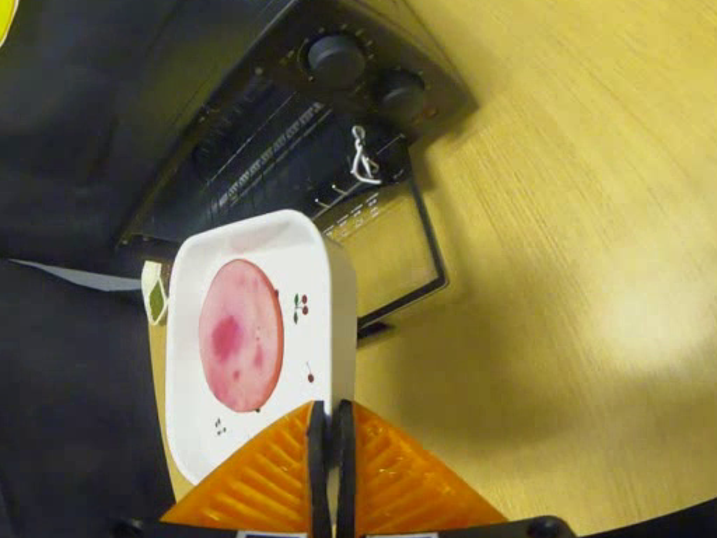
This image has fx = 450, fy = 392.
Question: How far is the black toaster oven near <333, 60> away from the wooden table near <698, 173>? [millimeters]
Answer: Around 238 millimeters.

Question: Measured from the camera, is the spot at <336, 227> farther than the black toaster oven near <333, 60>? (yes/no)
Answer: Yes.

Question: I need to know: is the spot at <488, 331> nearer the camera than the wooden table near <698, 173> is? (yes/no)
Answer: No.

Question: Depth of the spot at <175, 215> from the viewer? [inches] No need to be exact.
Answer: Around 18 inches.

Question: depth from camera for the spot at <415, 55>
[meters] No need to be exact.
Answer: Around 0.27 meters.

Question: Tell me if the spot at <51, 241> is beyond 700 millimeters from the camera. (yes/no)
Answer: Yes.

